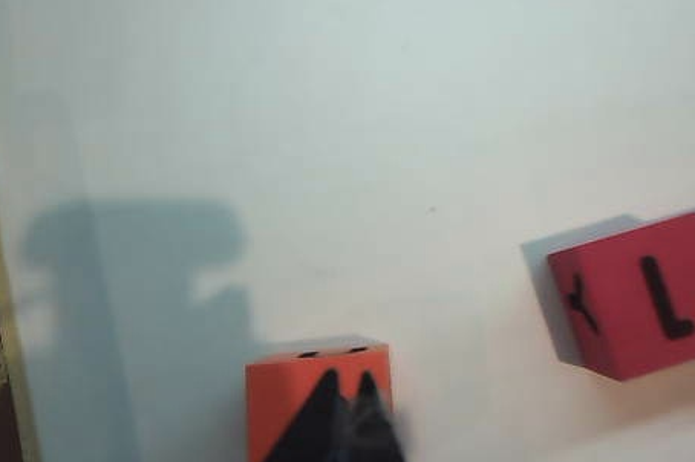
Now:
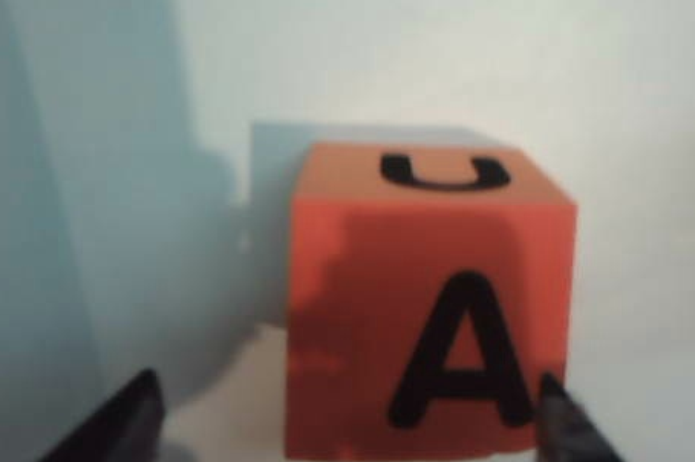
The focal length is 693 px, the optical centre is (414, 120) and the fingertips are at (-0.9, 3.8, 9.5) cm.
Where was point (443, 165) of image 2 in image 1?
[331, 350]
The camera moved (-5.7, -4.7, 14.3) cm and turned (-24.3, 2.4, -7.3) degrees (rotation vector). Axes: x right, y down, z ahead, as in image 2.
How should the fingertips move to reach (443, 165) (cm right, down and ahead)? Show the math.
Same point in image 1: (331, 350)
Lens distortion: small
Corrected for the turn = (331, 350) rotated by (24.3, -2.4, 7.3) degrees = (296, 35)
Parallax in x = 296 - 443 = -147 px
Pixels from centre = 296 - 414 = -118 px
Depth = (focal length · move right - pixels from centre · move ahead) / parallax = (693 · (-5.7) - (-118) · 14.3) / (-147) = (-3950.1 - (-1687.4)) / (-147) = -2262.7 / (-147) = 15.4 cm
Right of the camera = (x - centre x) · depth / focal length = (443 - 414) · 15.4 / 693 = 0.6 cm
Down from the camera = (y - centre y) · depth / focal length = (165 - 120) · 15.4 / 693 = 1.0 cm
From the fingertips = (right, down, depth) - fingertips = (0.6, 1.0, 15.4) - (-0.9, 3.8, 9.5) = (1.5, -2.8, 5.9) cm
Would the fingertips close on that exact spot? no
